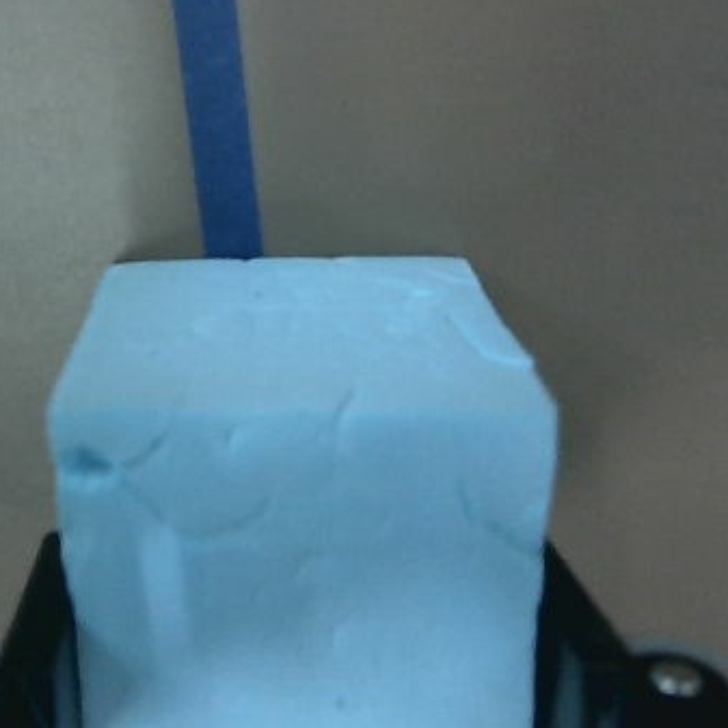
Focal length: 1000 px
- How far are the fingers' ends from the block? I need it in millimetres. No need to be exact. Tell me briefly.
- Right now, the block is 53 millimetres from the gripper tips.
